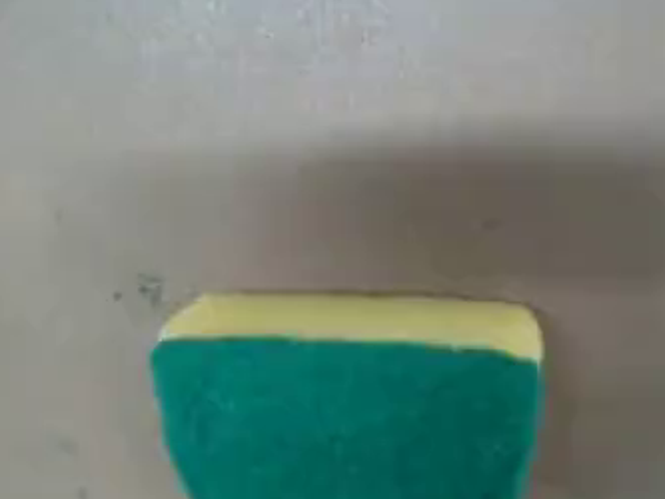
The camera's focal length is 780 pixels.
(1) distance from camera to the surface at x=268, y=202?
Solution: 6.1 inches
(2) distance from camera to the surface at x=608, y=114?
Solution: 5.6 inches
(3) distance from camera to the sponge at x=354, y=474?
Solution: 5.4 inches
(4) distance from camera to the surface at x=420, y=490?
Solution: 5.3 inches
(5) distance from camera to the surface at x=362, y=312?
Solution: 5.7 inches
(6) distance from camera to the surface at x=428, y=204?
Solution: 5.9 inches
